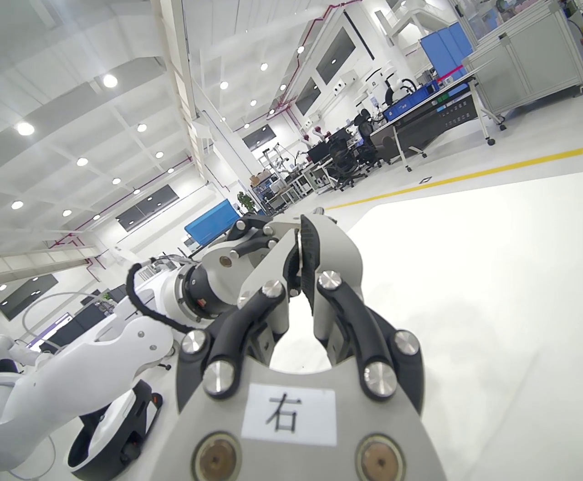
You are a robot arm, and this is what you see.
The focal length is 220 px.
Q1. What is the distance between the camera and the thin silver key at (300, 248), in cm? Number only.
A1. 11.9

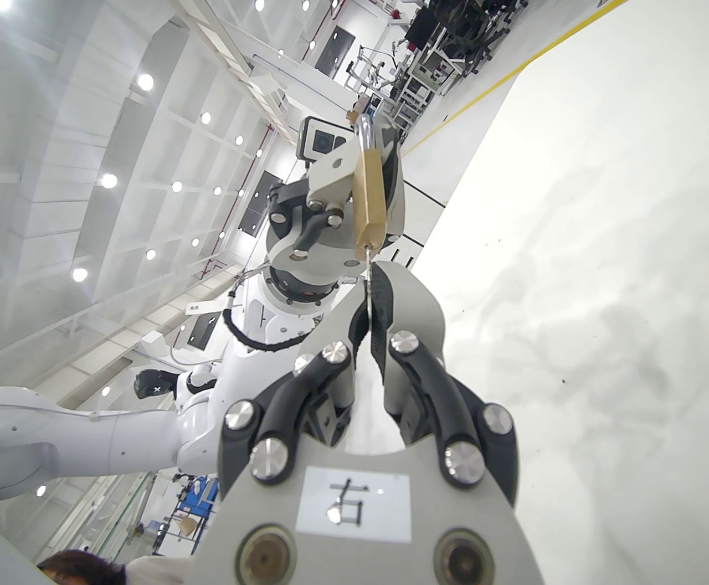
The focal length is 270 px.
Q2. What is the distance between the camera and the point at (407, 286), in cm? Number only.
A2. 10.5

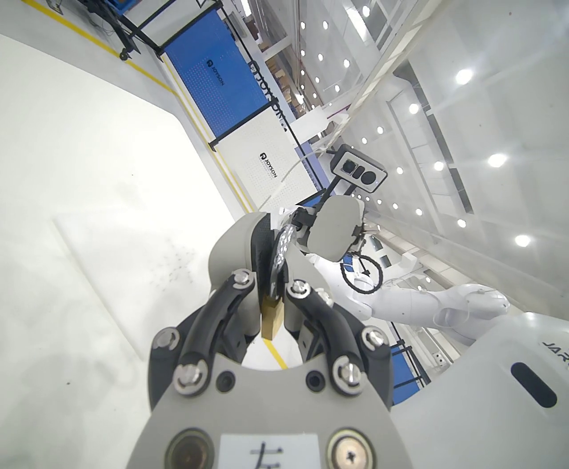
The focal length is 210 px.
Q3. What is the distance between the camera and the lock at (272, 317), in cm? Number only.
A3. 11.5

